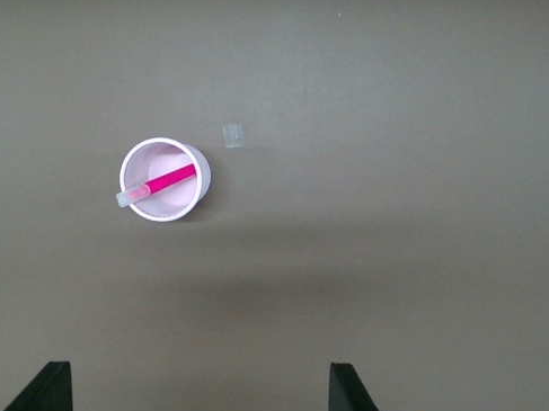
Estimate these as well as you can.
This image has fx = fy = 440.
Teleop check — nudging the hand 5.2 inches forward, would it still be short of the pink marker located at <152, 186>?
yes
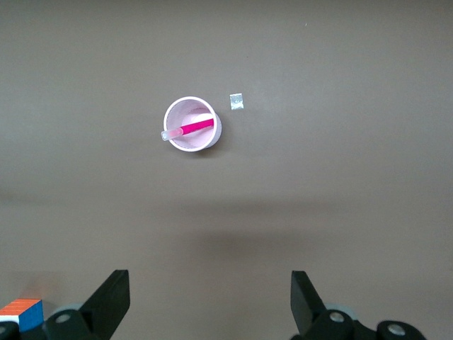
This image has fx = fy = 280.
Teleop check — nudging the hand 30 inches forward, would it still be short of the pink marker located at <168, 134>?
no
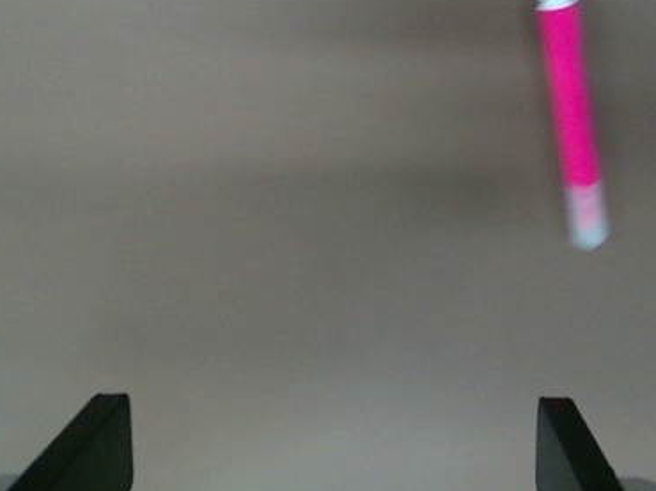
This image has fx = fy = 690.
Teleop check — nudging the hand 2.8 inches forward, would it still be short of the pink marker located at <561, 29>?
yes
